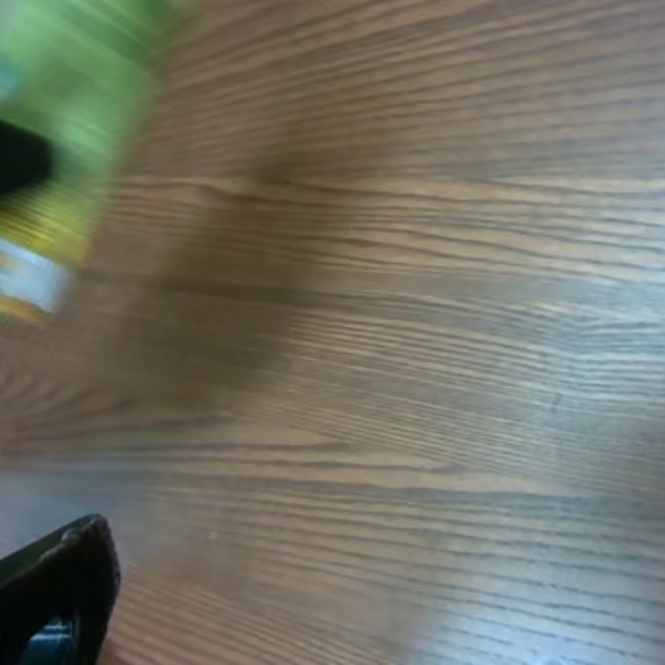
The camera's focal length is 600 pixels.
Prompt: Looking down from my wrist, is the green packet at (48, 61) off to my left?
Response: Yes.

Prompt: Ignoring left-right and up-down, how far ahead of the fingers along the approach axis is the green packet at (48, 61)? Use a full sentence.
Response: In the gripper's forward direction, the gap from the tips to the green packet at (48, 61) measures 14.1cm.

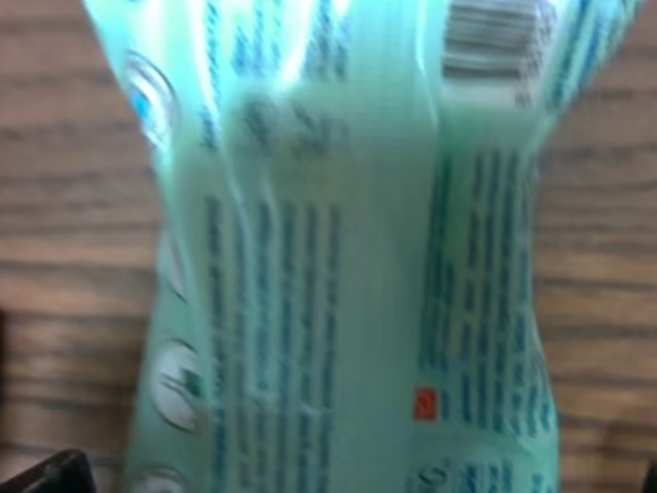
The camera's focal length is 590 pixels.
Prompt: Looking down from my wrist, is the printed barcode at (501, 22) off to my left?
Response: No.

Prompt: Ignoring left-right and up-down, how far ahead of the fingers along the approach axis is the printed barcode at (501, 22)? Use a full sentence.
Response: In the gripper's forward direction, the gap from the tips to the printed barcode at (501, 22) measures 1.0cm.

